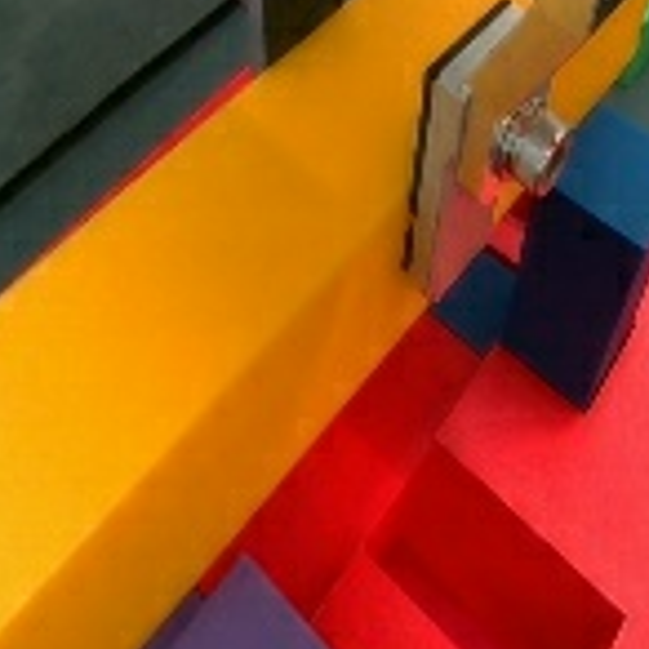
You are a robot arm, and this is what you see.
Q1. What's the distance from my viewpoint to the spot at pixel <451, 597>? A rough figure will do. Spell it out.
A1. Two hundred thirty-one millimetres

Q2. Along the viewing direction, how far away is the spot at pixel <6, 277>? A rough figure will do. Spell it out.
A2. Three hundred nine millimetres

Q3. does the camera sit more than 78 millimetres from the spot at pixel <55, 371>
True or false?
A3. True

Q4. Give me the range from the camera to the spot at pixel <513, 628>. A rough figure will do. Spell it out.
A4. Two hundred twenty millimetres

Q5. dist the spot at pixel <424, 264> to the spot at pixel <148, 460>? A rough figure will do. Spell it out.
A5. Fifty-six millimetres

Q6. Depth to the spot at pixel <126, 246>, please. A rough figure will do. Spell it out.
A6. One hundred eighteen millimetres

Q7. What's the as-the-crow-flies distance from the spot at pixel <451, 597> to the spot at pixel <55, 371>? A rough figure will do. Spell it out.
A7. One hundred sixty-three millimetres

